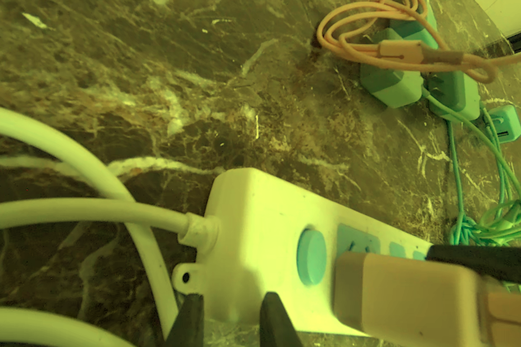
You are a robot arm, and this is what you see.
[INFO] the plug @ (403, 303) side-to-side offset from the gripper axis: 5.7 cm right
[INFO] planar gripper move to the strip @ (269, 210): 1.5 cm right, 1.9 cm up
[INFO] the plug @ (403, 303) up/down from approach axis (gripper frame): 0.2 cm up
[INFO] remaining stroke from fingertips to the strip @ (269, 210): 2.5 cm
